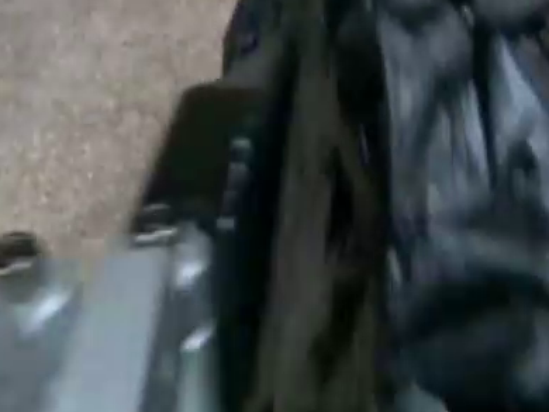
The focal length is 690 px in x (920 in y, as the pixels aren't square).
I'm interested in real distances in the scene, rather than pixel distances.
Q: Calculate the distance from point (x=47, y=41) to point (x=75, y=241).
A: About 7.4 centimeters
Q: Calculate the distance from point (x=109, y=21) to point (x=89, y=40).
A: About 1.1 centimeters
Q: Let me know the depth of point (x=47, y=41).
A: About 34.3 centimeters
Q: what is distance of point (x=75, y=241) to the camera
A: About 33.0 centimeters
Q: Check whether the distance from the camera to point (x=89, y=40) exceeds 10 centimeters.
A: Yep
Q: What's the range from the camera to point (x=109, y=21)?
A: About 34.8 centimeters
